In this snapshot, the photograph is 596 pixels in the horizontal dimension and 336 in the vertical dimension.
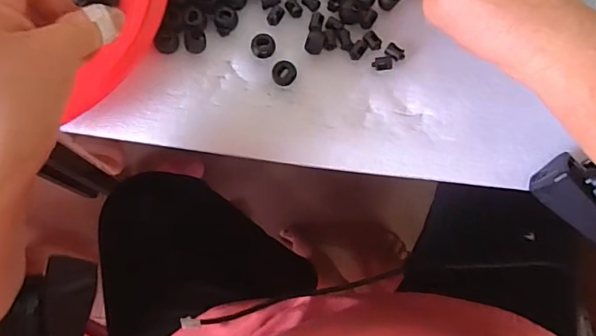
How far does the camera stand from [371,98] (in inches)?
13.64

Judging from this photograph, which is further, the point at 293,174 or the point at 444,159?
the point at 293,174

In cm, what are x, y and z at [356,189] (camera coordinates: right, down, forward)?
(13.8, 5.0, 113.0)

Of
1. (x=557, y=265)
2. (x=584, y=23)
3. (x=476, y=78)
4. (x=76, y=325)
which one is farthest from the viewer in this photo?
(x=557, y=265)

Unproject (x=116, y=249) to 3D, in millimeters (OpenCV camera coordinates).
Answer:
(-227, 102, 596)

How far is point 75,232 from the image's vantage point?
103.9cm

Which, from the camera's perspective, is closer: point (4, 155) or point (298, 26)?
point (4, 155)

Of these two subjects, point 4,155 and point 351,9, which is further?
point 351,9

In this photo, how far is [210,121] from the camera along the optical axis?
13.59 inches

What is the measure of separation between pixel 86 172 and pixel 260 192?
0.373 m

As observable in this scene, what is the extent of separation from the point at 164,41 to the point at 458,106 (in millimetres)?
217

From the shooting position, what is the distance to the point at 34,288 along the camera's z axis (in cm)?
28.5

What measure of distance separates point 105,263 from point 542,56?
53.8 cm

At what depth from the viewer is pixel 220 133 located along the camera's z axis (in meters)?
0.344

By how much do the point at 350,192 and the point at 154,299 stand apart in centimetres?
62.8

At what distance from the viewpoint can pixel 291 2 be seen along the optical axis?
0.357 m

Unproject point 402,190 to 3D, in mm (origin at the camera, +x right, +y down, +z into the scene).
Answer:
(245, 54, 1114)

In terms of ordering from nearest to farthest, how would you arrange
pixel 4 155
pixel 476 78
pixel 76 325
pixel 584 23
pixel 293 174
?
pixel 4 155
pixel 584 23
pixel 76 325
pixel 476 78
pixel 293 174

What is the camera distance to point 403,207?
3.649 ft

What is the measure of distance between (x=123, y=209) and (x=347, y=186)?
0.627 metres

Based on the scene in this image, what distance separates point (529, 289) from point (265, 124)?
0.349 m

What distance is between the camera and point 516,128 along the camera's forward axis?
33.5 cm

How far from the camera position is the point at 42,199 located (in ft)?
3.202
